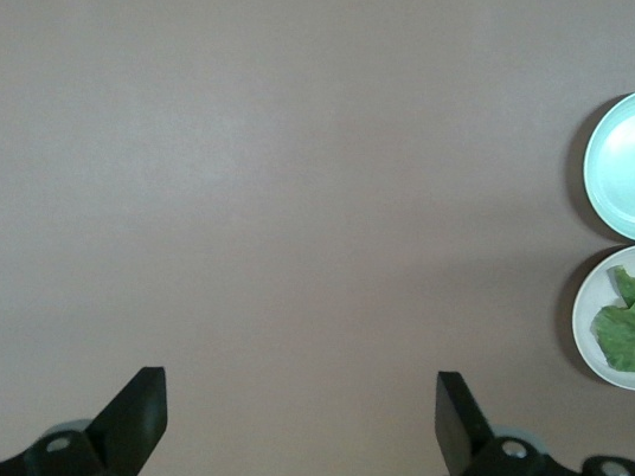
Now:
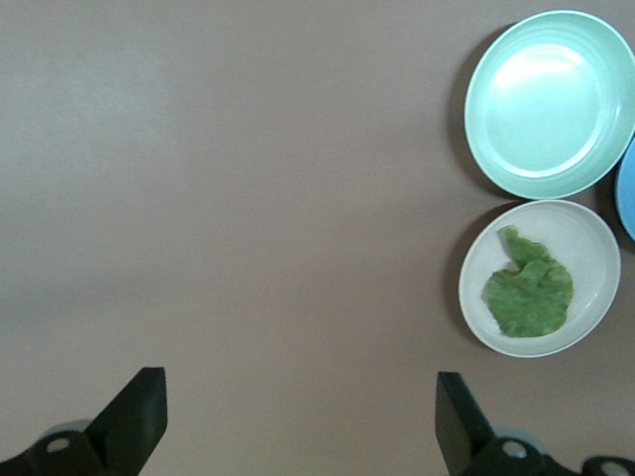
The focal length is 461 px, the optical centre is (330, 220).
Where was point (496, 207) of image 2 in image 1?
[608, 248]
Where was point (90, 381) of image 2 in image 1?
[241, 373]
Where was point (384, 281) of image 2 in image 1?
[502, 307]
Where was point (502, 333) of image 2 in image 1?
[610, 365]
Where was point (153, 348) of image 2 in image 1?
[298, 349]
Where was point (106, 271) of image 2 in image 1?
[269, 278]
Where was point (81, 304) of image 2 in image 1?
[245, 304]
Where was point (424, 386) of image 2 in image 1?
[533, 410]
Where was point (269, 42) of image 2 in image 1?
[423, 101]
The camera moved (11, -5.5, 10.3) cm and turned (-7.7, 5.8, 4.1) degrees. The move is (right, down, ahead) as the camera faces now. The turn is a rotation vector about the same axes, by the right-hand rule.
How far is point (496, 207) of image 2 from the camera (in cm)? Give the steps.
Match in image 1: (608, 248)
Lens distortion: small
With the camera's turn undone = (608, 248) rotated by (7.7, -5.8, -4.1) degrees = (548, 169)
Disparity in x = 548 - 496 = 52 px
Pixels from centre = 548 - 330 = 218 px
Depth = (focal length · move right - pixels from centre · move ahead) / disparity = (461 · 11 - 218 · 10.3) / 52 = (5071 - 2245.4) / 52 = 2825.6 / 52 = 54.3 cm
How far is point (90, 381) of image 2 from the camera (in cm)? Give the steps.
Match in image 1: (241, 373)
Lens distortion: small
With the camera's turn undone = (241, 373) rotated by (7.7, -5.8, -4.1) degrees = (205, 317)
Disparity in x = 205 - 90 = 115 px
Pixels from centre = 205 - 330 = -125 px
Depth = (focal length · move right - pixels from centre · move ahead) / disparity = (461 · 11 - (-125) · 10.3) / 115 = (5071 - (-1287.5)) / 115 = 6358.5 / 115 = 55.3 cm
